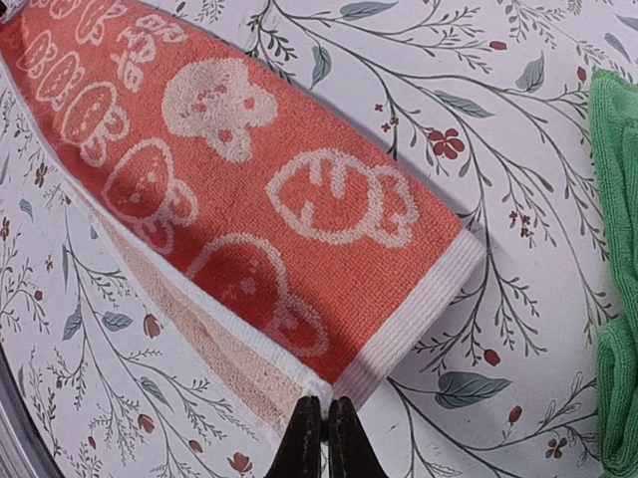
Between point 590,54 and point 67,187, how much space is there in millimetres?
327

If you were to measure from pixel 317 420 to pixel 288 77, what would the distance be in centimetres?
15.1

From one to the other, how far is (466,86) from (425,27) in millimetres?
41

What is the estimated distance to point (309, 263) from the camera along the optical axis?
137mm

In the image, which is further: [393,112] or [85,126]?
[85,126]

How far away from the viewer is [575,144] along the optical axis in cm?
12.8

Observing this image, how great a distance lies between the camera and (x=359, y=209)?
135 mm

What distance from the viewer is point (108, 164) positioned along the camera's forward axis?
0.538ft

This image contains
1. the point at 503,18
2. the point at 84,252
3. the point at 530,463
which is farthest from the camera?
the point at 84,252

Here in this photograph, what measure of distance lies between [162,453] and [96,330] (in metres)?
0.078

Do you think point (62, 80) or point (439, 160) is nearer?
point (439, 160)

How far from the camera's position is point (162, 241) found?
14.9 centimetres

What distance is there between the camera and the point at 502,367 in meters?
0.122

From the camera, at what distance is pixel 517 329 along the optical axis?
123 millimetres

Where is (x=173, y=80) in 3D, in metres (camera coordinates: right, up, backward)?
(-0.082, 0.088, -0.165)

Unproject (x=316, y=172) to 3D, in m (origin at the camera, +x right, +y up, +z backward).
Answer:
(-0.002, 0.027, -0.142)

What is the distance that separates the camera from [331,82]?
0.503ft

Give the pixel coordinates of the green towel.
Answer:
[620, 279]
